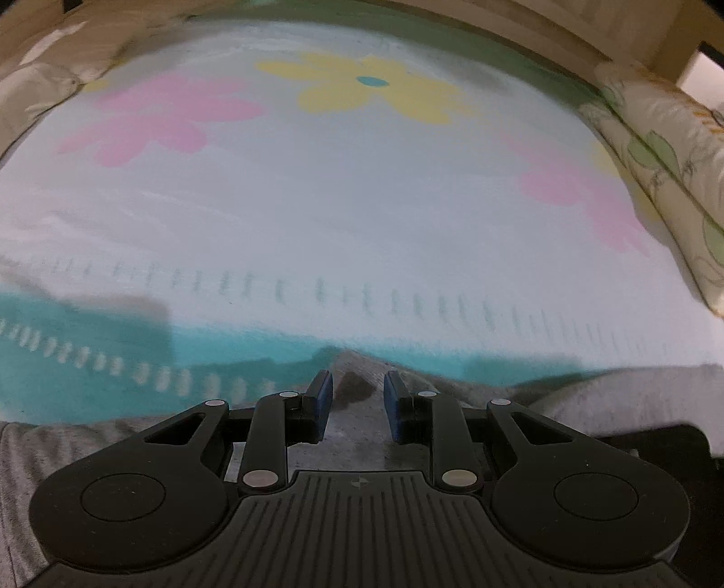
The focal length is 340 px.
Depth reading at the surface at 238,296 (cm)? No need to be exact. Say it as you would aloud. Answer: twenty-two centimetres
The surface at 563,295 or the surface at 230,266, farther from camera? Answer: the surface at 563,295
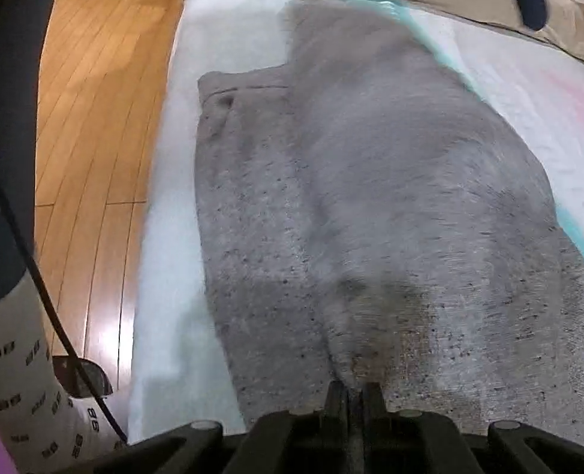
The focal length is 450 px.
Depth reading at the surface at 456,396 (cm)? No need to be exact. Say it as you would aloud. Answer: thirteen centimetres
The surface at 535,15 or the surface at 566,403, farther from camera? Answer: the surface at 535,15
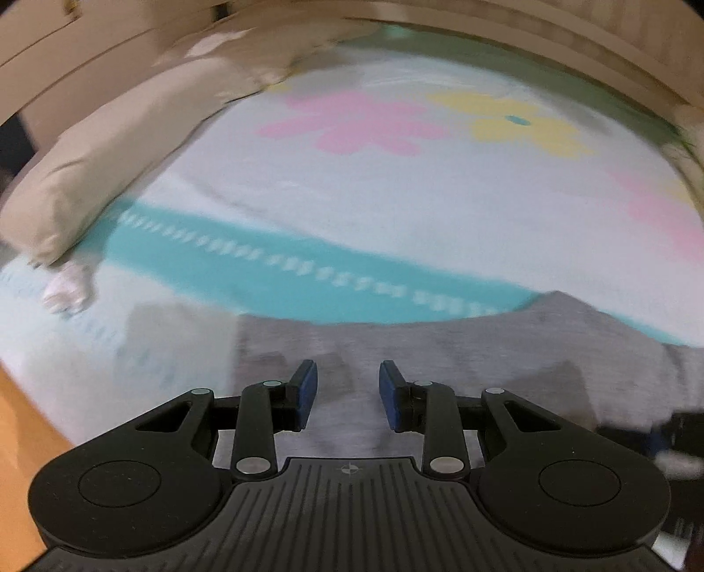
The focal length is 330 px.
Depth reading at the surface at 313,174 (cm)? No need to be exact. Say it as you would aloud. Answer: forty centimetres
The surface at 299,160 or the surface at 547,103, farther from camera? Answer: the surface at 547,103
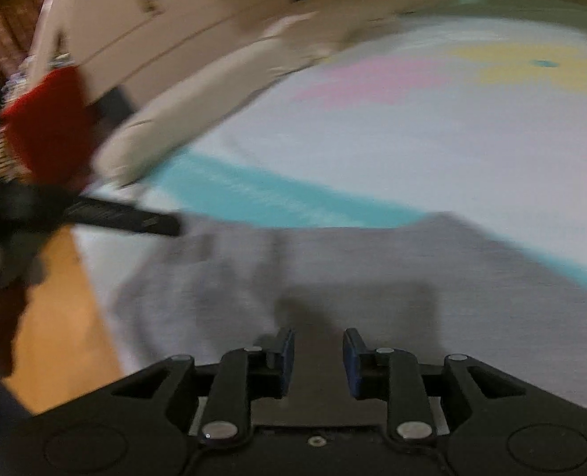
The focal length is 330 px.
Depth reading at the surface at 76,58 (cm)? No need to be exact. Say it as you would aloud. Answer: sixty-nine centimetres
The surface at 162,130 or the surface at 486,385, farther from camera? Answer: the surface at 162,130
